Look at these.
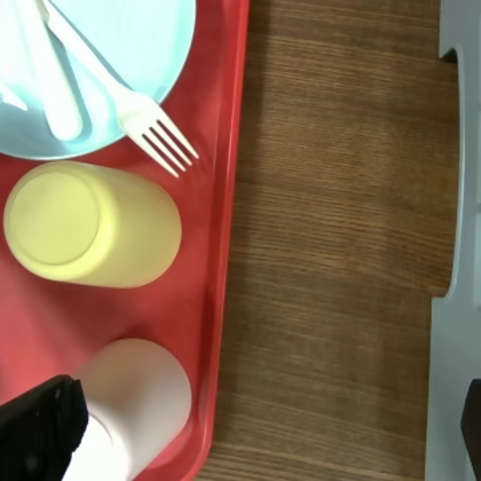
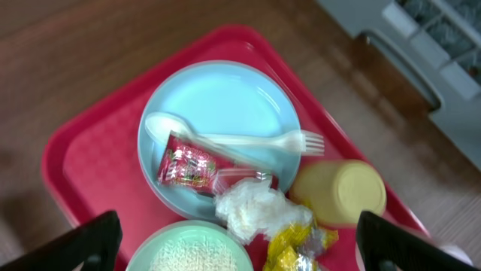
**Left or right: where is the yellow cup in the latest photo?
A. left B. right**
B.

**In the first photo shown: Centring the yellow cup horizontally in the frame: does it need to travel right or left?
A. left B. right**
B.

